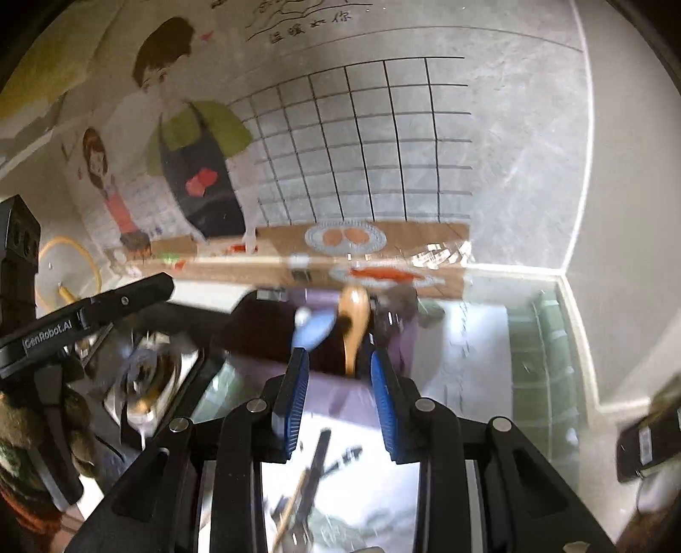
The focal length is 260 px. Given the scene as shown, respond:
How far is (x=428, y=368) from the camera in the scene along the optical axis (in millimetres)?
286

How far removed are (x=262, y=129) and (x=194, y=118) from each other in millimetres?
123

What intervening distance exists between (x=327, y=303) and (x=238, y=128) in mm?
257

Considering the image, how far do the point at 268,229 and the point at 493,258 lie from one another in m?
0.33

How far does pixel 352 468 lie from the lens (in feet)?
0.72

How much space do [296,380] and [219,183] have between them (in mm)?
364

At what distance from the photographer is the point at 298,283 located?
43.0 centimetres

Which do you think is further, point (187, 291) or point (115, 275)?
point (115, 275)

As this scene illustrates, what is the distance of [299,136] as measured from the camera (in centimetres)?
27.0

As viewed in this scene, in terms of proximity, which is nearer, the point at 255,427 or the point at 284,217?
the point at 255,427

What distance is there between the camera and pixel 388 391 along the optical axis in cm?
8.7

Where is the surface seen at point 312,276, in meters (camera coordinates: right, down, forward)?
(-0.042, -0.020, 0.410)

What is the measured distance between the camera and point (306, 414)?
0.903 ft

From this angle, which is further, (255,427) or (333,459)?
(333,459)

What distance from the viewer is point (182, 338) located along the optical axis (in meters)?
0.34

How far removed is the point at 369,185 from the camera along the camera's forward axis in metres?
0.29

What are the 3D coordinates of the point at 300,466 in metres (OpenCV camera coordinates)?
(-0.041, 0.187, 0.230)

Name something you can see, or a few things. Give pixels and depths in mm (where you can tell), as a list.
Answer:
- wooden spoon (354,323): 228 mm
- pale worktop (463,353): 287 mm
- light blue utensil (313,330): 210 mm
- dark purple box-shaped utensil holder (272,336)
